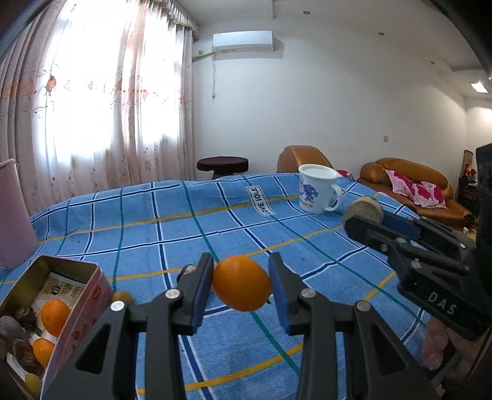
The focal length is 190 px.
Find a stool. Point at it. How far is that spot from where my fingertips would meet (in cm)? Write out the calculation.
Where the fingertips would meet: pixel (240, 259), depth ≈ 13.1 cm
Stool: pixel (222, 164), depth ≈ 201.0 cm
Forward = object depth − fingertip depth = 201.0 − 13.1 = 187.9 cm
Right of the fingertips ≈ -19.8 cm
Down from the fingertips ≈ -53.3 cm
Straight-line distance = √(forward² + right² + down²) = √(187.9² + (-19.8)² + (-53.3)²) = 196.3 cm
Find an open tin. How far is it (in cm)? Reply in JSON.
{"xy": [92, 295], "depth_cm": 13.8}
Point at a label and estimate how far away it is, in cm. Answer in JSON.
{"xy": [261, 200], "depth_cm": 43.7}
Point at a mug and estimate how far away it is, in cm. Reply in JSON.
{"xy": [318, 190], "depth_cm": 38.5}
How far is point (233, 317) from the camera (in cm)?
17.5
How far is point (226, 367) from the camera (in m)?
0.121
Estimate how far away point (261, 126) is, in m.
2.291
